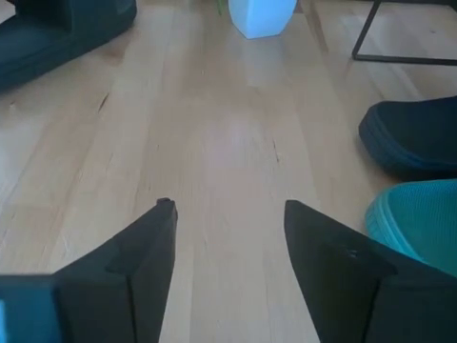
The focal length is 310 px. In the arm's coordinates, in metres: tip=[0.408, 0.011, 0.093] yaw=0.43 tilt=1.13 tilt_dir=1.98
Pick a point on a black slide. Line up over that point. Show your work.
Black slide: pixel (55, 29)
Where the gripper would land: (212, 317)
Error right in the picture ≈ -0.164 m
Error up in the picture ≈ 0.272 m
Picture right, in the arm's axes = (cos(yaw), sin(yaw)) = (cos(0.43), sin(0.43)) = (0.909, 0.417)
Picture up, in the arm's axes = (-sin(yaw), cos(yaw)) = (-0.417, 0.909)
Move = error right × picture right + error up × picture up = -0.164 × (0.909, 0.417) + 0.272 × (-0.417, 0.909) = (-0.263, 0.179) m
Goal = tip + move = (0.408, 0.011) + (-0.263, 0.179) = (0.145, 0.190) m
Distance to move = √((-0.263)² + 0.179²) = 0.318 m
Lined up before moving (within 0.02 m)? 0.318 ≥ 0.02, so no
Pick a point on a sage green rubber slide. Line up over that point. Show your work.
Sage green rubber slide: pixel (436, 219)
Where the gripper would land: (212, 317)
Error right in the picture ≈ 0.145 m
Error up in the picture ≈ 0.053 m
Picture right, in the arm's axes = (cos(yaw), sin(yaw)) = (cos(0.43), sin(0.43)) = (0.909, 0.417)
Picture up, in the arm's axes = (-sin(yaw), cos(yaw)) = (-0.417, 0.909)
Move = error right × picture right + error up × picture up = 0.145 × (0.909, 0.417) + 0.053 × (-0.417, 0.909) = (0.110, 0.109) m
Goal = tip + move = (0.408, 0.011) + (0.110, 0.109) = (0.518, 0.120) m
Distance to move = √(0.110² + 0.109²) = 0.155 m
Lined up before moving (within 0.02 m)? 0.155 ≥ 0.02, so no
